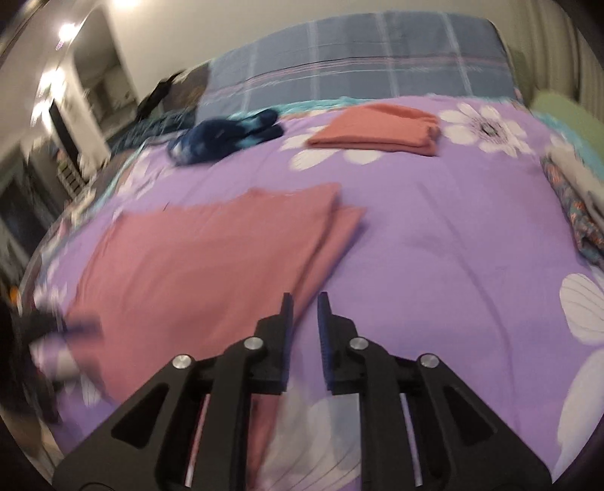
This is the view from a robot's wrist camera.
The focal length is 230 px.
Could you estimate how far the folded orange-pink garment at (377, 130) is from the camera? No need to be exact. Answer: 321 mm
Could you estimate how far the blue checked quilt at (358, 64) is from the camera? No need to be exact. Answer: 718 mm
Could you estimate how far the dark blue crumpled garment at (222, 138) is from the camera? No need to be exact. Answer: 412 mm
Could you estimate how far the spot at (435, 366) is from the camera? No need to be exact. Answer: 61 mm
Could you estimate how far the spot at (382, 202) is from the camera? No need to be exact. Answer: 211 mm
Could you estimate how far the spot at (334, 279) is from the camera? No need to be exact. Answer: 168 mm
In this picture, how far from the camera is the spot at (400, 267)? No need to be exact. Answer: 156 mm
